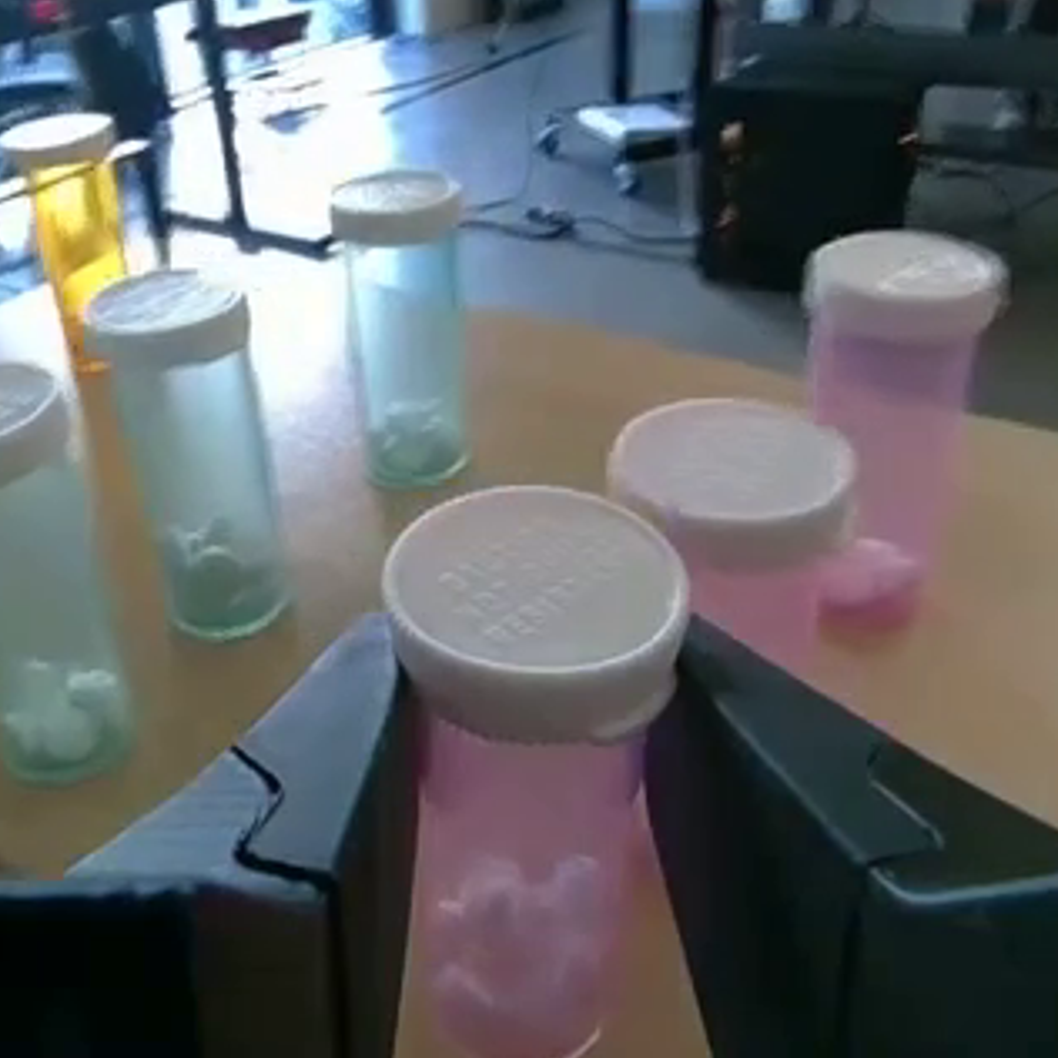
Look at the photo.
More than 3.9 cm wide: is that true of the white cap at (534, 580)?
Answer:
no
